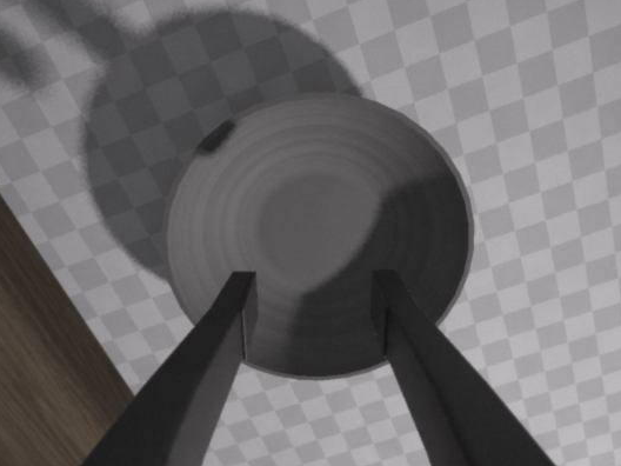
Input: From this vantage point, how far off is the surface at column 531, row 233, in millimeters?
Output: Approximately 252 mm
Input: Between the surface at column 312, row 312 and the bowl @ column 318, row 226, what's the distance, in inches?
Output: Approximately 2.4 in
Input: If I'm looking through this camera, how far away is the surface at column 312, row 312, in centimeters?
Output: Approximately 25.9 cm
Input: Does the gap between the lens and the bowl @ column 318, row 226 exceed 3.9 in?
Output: Yes
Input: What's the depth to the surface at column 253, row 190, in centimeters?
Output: Approximately 23.2 cm
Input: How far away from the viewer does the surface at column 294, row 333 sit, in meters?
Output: Approximately 0.254 m
